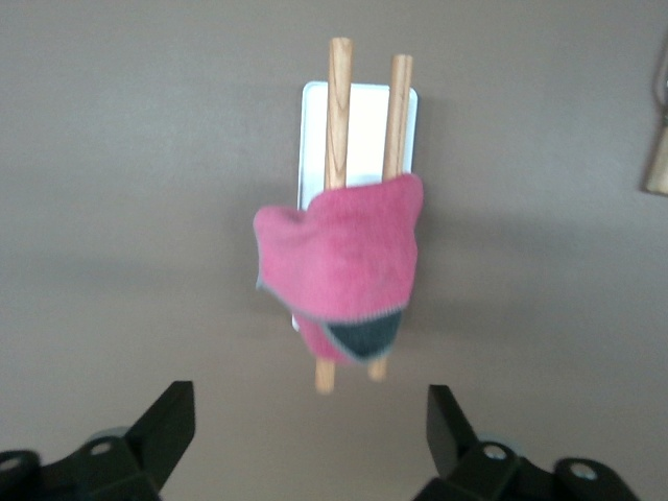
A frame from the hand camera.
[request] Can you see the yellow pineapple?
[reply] no
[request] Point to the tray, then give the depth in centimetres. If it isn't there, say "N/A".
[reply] (x=360, y=115), 37.6 cm
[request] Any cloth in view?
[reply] yes
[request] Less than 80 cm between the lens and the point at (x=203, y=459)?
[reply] yes
